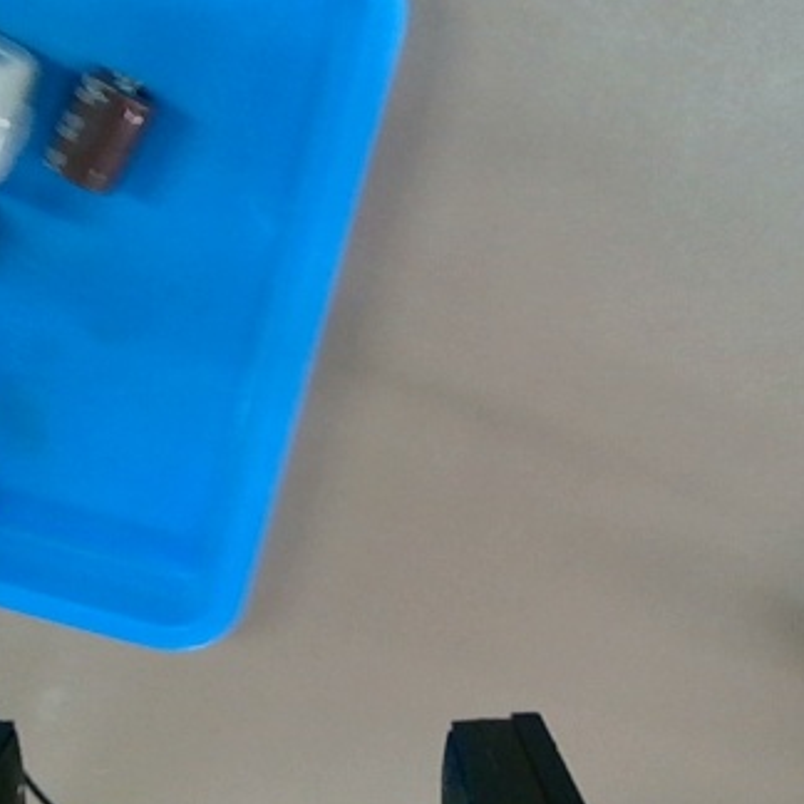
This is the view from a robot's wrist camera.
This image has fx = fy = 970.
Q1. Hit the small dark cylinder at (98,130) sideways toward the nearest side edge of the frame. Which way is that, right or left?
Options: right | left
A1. left

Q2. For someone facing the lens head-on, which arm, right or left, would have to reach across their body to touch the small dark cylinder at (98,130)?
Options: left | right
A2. left

